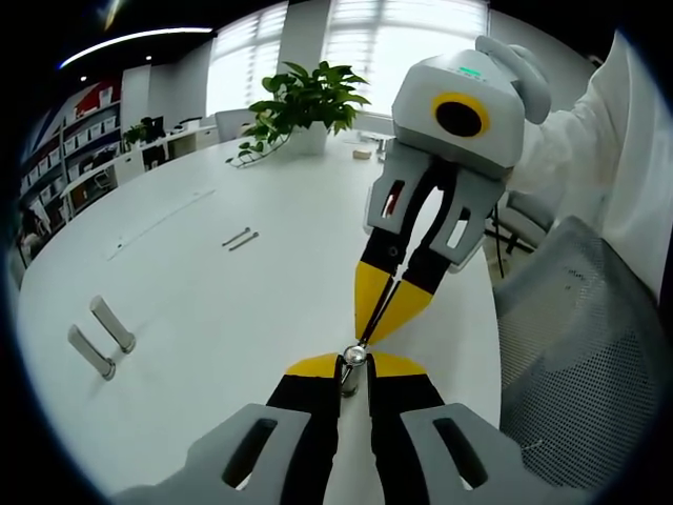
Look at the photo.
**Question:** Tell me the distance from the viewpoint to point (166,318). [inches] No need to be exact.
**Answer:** 7 inches

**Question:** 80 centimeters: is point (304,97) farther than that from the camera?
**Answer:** no

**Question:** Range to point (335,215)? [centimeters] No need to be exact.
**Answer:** 38 centimeters

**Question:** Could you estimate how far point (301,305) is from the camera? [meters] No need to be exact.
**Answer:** 0.22 meters

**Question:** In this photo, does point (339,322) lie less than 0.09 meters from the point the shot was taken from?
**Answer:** no

